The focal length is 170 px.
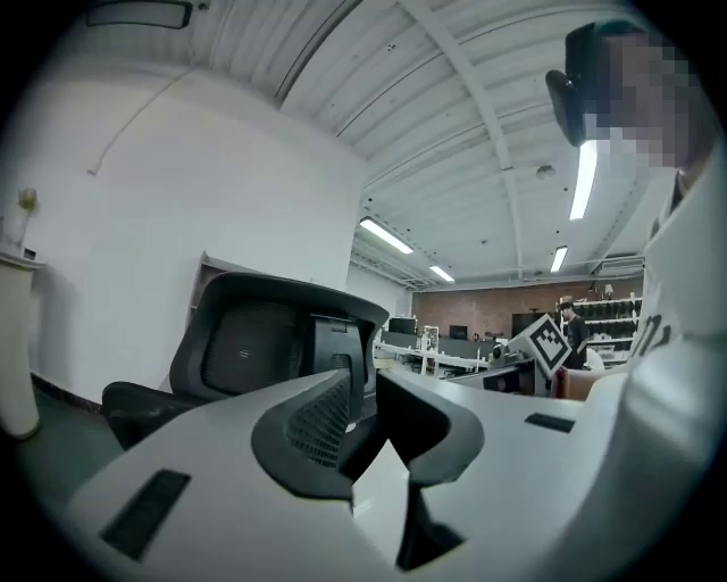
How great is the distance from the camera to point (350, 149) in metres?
1.486

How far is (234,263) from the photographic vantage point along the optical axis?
2.763ft

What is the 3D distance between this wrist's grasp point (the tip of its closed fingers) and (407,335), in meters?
3.043

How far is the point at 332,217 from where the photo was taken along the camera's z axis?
1317 millimetres

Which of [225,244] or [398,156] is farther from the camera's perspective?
[398,156]

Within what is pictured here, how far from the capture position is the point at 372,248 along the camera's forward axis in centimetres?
375.6

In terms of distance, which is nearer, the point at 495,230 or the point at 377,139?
the point at 377,139

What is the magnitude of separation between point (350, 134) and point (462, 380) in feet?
6.731

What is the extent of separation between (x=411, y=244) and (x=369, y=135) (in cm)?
244.7

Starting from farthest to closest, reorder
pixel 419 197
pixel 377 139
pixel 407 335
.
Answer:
pixel 407 335 > pixel 419 197 > pixel 377 139

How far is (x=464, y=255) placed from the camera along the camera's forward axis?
354.8 cm

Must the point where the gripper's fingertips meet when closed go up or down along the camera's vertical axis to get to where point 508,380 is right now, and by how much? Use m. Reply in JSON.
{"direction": "down", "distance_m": 0.048}

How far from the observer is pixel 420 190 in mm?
2030

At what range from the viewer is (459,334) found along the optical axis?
4337 millimetres

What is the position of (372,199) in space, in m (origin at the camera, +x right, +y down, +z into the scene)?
(0.147, -1.279, 2.347)

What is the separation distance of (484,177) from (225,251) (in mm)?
2576

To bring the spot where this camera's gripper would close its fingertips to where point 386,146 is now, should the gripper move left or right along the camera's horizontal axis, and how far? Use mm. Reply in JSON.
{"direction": "right", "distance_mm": 250}

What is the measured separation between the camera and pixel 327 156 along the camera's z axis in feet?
4.252

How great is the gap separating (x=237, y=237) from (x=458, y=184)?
2.351 m

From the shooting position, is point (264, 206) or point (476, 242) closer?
point (264, 206)

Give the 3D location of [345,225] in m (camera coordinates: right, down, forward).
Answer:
(-0.137, -0.522, 1.409)

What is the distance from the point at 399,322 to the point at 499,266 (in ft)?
10.172

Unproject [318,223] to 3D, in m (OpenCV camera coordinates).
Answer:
(-0.327, -0.480, 1.231)

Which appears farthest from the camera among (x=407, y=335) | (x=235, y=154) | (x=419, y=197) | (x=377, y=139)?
(x=407, y=335)

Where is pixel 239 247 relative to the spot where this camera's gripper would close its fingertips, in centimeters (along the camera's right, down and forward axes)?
(-72.1, -28.3, 75.0)

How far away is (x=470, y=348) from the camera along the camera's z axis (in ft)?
6.800

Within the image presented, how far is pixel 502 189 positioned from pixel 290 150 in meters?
2.402
